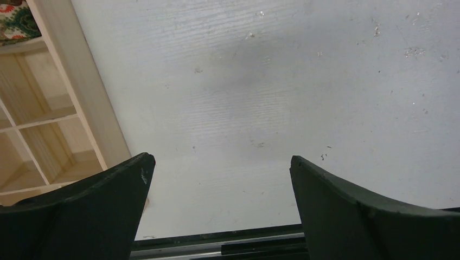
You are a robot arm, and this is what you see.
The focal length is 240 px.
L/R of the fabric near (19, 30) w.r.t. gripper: left
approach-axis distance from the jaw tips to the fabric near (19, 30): 11 cm
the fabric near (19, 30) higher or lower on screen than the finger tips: higher
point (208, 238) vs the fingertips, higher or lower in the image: lower
